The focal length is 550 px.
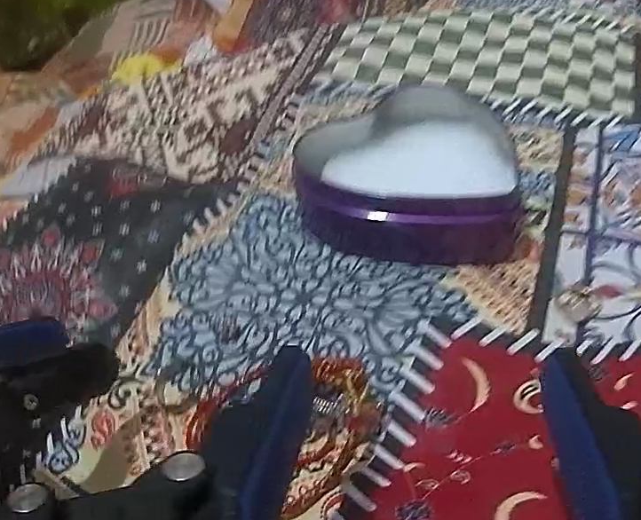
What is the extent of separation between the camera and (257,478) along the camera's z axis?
8.2cm

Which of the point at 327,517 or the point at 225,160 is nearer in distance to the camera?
the point at 327,517

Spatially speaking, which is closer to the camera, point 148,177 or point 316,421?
point 316,421

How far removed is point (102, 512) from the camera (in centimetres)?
7.6

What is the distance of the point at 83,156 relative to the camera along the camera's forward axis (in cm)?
37.1

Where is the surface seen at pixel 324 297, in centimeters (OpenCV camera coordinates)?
(0.1, 1.5, 21.8)

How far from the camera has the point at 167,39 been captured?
1.019 m

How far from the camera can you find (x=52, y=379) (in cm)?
16.5

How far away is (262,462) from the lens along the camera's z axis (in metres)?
0.086

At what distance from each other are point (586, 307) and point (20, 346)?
22.0cm

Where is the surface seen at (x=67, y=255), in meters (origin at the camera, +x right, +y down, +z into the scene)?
(-0.144, -0.001, 0.289)

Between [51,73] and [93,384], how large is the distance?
3.831 feet

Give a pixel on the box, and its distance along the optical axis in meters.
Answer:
(412, 190), 0.228 meters

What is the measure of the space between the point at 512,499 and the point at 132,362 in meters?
0.159

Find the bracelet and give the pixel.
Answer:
(342,395)

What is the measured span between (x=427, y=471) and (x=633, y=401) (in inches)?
2.68

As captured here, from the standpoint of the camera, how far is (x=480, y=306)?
198 millimetres

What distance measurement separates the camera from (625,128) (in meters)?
0.264

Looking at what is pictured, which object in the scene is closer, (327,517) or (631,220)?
(327,517)
